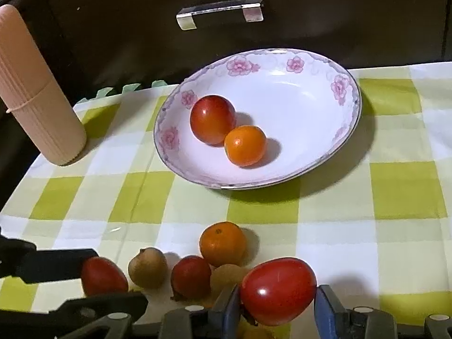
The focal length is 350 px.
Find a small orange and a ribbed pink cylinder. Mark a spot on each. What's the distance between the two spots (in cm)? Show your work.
Small orange: at (245, 144), depth ≈ 27.6 cm
Ribbed pink cylinder: at (28, 82), depth ≈ 26.0 cm
Difference in the image plane ≈ 22.6 cm
Depth difference = 27.6 - 26.0 = 1.6 cm
Straight-line distance = √(difference in the image plane² + depth difference²) = √(22.6² + 1.6²) = 22.7 cm
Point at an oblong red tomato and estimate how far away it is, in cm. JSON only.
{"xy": [103, 276], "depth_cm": 17.5}
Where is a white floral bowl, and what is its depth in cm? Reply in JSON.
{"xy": [296, 127], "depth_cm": 31.3}
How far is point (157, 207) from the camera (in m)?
0.29
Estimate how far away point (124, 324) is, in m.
0.08
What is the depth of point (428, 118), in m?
0.30
